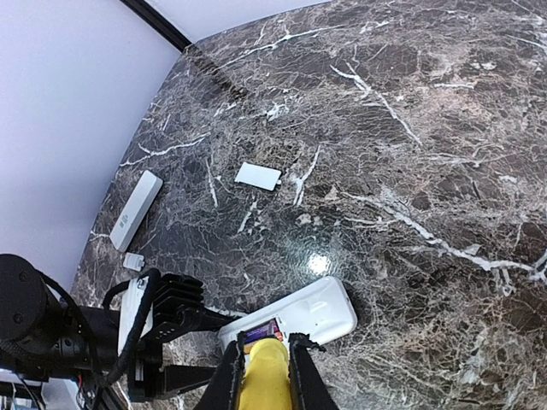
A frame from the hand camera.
<question>i need the depth for the yellow-handled screwdriver located at [267, 384]
(a) 2 cm
(b) 12 cm
(c) 7 cm
(d) 4 cm</question>
<answer>c</answer>
<question>Quick one: depth of the white cover plate located at [257, 176]?
(a) 55 cm
(b) 146 cm
(c) 89 cm
(d) 33 cm</question>
<answer>d</answer>
<question>From the camera, how far is point [102, 342]?
(a) 19 cm
(b) 29 cm
(c) 8 cm
(d) 12 cm</question>
<answer>a</answer>
<question>What depth does the camera see point [280, 216] at?
(a) 30 cm
(b) 58 cm</question>
<answer>a</answer>
<question>Is point [205, 38] further away from the camera than point [367, 267]?
(a) Yes
(b) No</question>
<answer>a</answer>
<question>So which is further, point [202, 58] or point [392, 275]?
(a) point [202, 58]
(b) point [392, 275]</question>
<answer>a</answer>
